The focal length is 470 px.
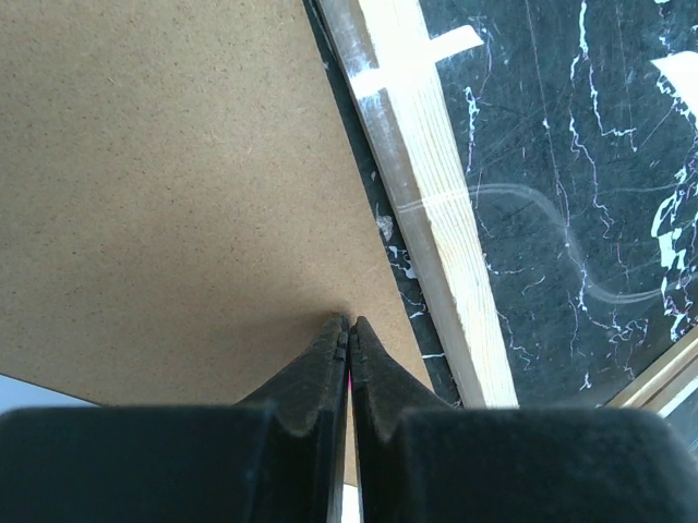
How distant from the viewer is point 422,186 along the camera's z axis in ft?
0.443

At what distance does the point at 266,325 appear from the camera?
0.441 feet

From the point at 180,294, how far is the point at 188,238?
0.015m

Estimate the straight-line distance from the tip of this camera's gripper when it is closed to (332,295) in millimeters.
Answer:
13

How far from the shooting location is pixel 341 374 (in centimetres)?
9.4

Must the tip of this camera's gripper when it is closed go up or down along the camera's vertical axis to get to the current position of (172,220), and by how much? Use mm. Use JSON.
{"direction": "up", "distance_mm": 29}

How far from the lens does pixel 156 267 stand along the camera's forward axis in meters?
0.112

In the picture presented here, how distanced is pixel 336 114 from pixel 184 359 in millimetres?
75

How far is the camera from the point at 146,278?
11.2cm

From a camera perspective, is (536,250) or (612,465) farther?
(536,250)

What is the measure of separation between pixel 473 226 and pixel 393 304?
3.7 cm

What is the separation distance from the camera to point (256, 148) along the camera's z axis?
0.368 ft

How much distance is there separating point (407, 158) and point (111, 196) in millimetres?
74

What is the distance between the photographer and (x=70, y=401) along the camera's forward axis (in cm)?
11.7

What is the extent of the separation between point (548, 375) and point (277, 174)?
7.34 inches

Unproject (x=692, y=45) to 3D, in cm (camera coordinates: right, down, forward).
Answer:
(13.6, -8.6, 18.4)

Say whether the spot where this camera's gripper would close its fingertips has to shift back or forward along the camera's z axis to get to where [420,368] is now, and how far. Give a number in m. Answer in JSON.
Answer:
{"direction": "forward", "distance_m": 0.029}

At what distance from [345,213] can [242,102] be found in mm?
41

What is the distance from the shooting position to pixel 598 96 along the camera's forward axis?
6.69 inches

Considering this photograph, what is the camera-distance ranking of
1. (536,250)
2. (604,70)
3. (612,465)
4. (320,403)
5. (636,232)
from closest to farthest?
(612,465), (320,403), (604,70), (536,250), (636,232)

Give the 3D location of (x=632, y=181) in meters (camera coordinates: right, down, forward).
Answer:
(0.123, -0.035, 0.202)

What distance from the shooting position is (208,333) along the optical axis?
127 mm

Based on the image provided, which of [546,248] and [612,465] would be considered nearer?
[612,465]

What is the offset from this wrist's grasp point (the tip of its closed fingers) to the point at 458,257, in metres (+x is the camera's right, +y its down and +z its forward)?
(0.036, -0.020, 0.004)

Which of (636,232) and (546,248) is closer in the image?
(546,248)

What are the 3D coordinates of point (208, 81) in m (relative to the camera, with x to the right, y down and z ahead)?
(-0.030, -0.039, 0.102)

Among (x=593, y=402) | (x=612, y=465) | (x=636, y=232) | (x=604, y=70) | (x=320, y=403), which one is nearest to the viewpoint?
(x=612, y=465)
